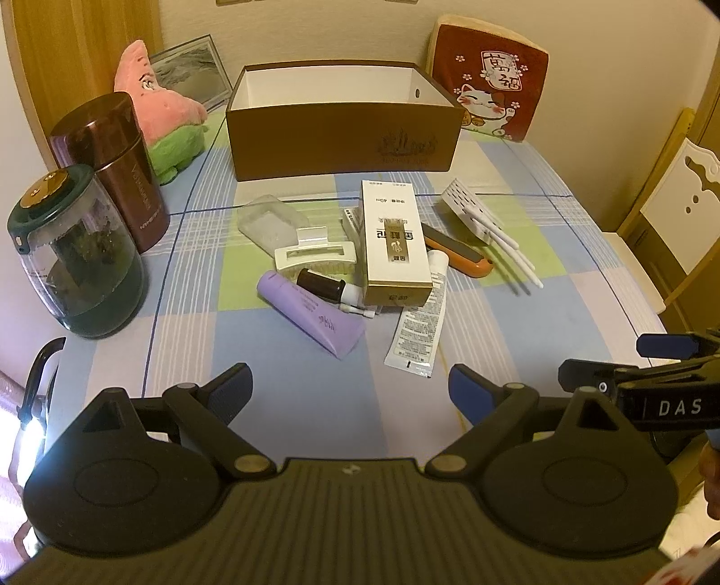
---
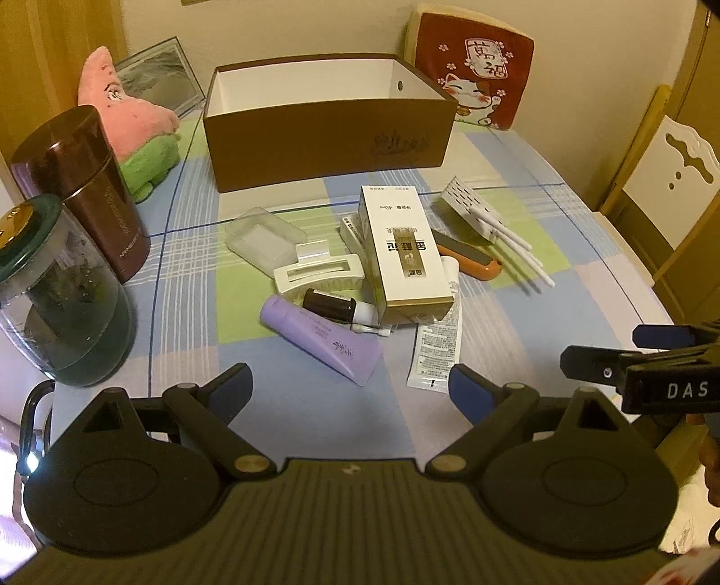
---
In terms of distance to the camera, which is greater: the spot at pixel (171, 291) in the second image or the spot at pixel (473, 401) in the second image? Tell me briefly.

My answer is the spot at pixel (171, 291) in the second image.

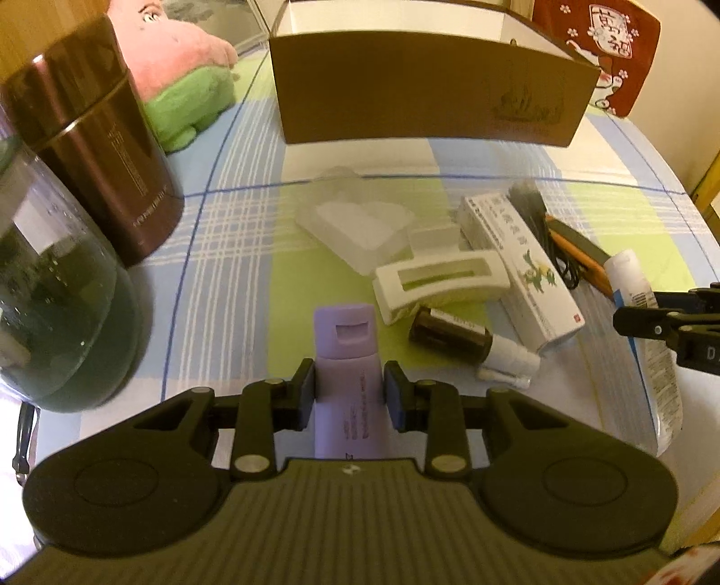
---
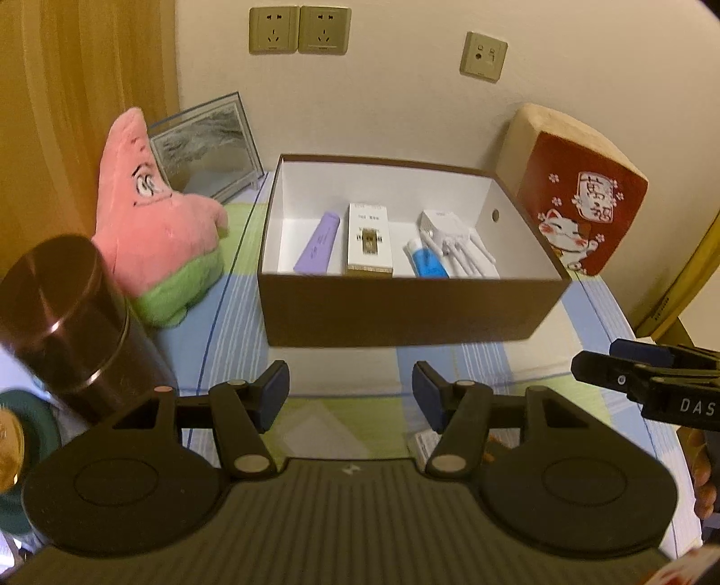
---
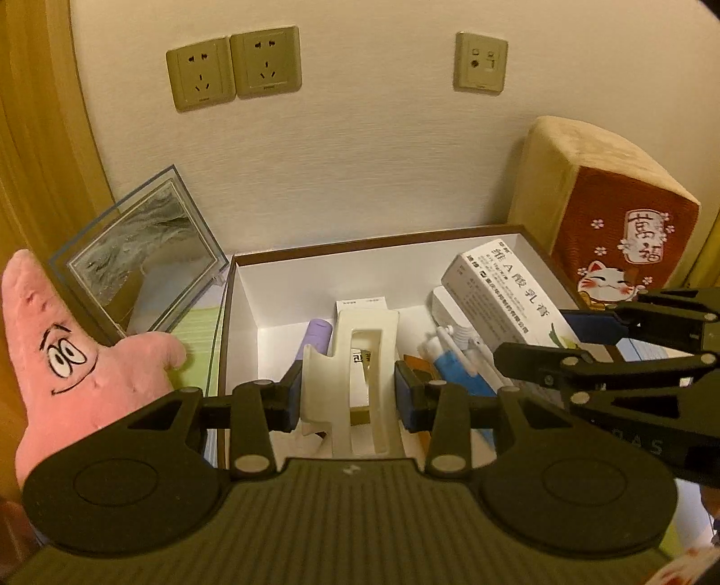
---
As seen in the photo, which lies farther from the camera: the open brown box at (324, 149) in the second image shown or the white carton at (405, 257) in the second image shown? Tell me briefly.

The farther one is the open brown box.

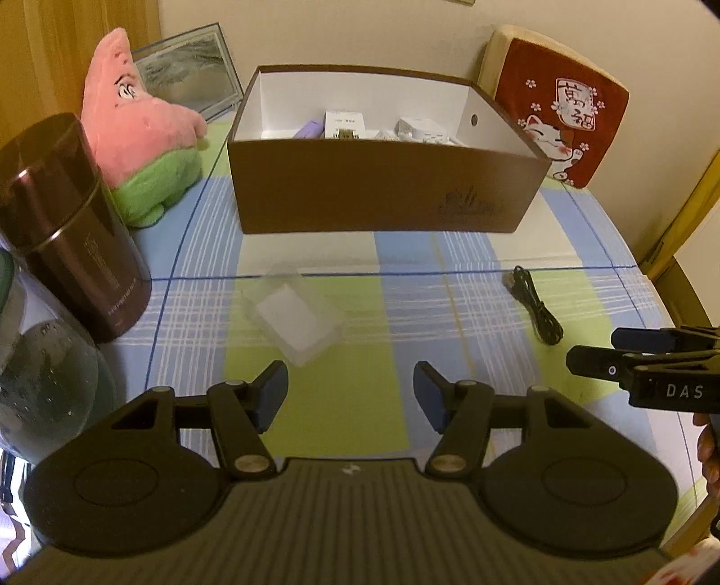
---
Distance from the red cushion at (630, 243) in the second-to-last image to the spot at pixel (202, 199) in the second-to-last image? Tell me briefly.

About 59.1 centimetres.

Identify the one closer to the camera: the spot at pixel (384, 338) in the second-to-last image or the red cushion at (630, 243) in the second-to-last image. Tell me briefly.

The spot at pixel (384, 338) in the second-to-last image, by the look of it.

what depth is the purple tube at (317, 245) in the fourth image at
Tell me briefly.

Estimated at 46.3 centimetres.

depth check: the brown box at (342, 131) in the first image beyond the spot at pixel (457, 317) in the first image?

Yes

